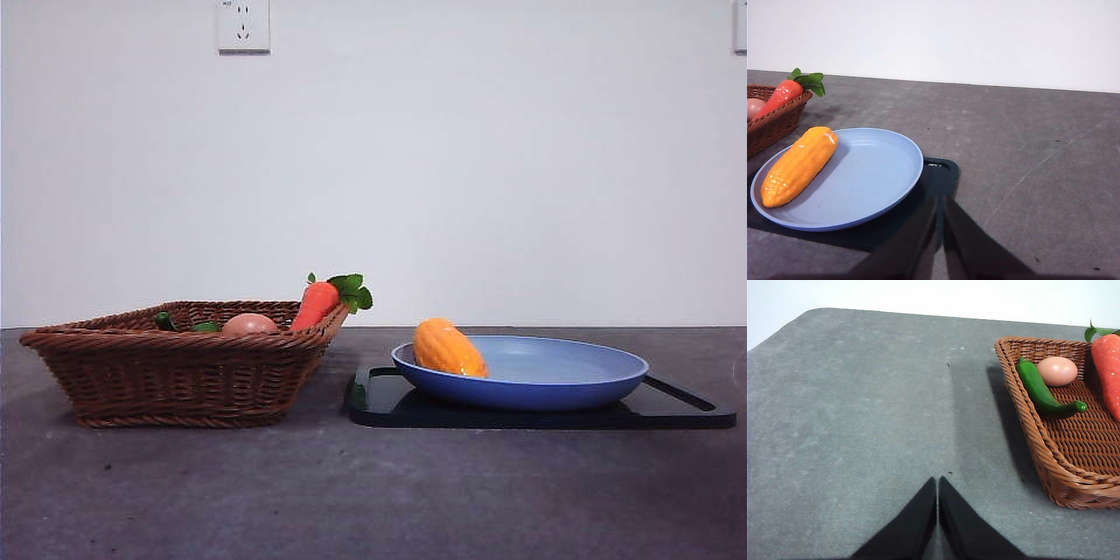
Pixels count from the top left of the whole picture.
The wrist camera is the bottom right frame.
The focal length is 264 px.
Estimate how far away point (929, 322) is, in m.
0.64
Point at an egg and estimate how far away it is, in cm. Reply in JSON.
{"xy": [1057, 371], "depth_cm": 37.8}
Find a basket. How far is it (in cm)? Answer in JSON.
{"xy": [1055, 472], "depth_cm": 19.5}
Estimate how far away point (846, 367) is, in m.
0.42
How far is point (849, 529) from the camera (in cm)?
21.2
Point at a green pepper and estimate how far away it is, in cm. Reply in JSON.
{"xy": [1041, 391], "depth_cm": 34.5}
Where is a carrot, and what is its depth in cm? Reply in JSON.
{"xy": [1108, 368], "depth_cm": 36.2}
